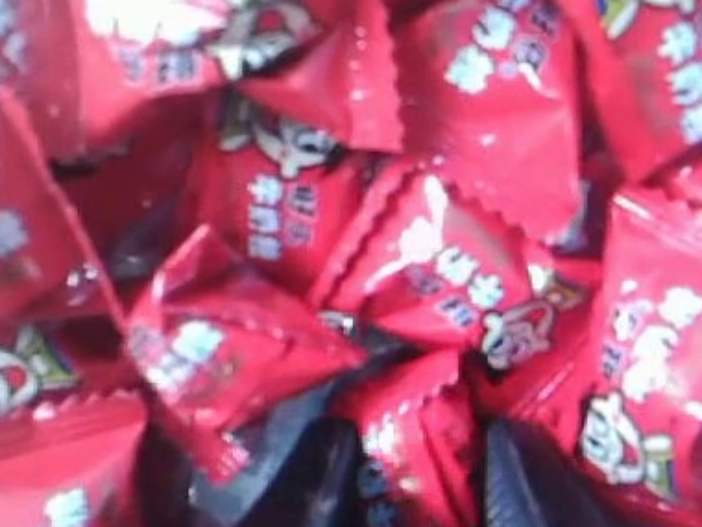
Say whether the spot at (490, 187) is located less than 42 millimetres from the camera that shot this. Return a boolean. false
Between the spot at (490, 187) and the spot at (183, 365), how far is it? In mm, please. 40 millimetres
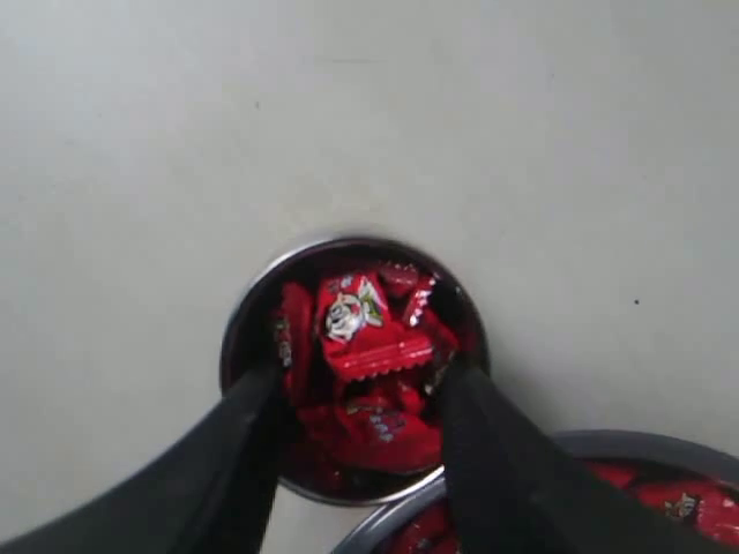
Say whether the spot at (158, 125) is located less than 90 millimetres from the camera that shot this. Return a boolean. false
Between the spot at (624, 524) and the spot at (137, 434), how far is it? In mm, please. 195 millimetres
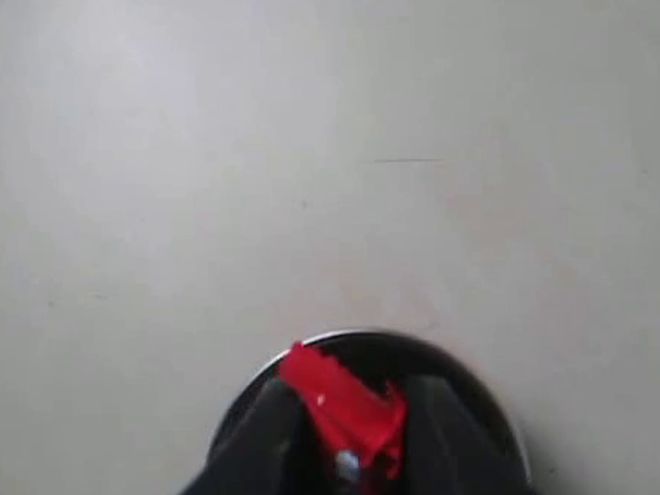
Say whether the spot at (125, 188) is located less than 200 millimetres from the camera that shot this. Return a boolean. false
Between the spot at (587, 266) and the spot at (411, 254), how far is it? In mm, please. 55 millimetres
